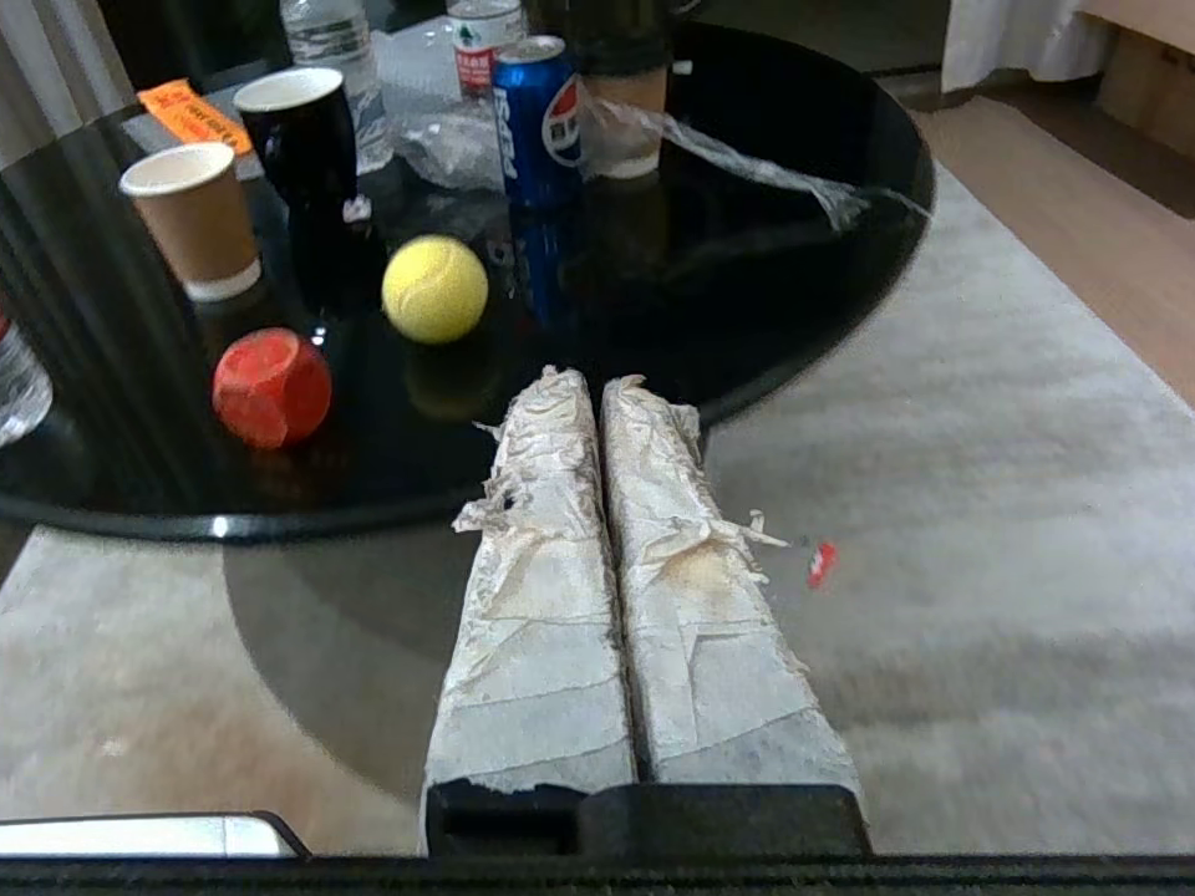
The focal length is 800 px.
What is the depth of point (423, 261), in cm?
49.5
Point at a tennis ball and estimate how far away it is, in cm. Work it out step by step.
Location: (436, 281)
Opposite edges: (435, 235), (435, 344)
Size in the image = 344 - 235 = 109 px
Actual size ≈ 6.8 cm
Distance = focal length * actual size / size in the image = 800 * 6.8 / 109 = 49.9 cm
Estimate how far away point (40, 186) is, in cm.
83.3
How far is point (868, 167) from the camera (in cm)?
64.0
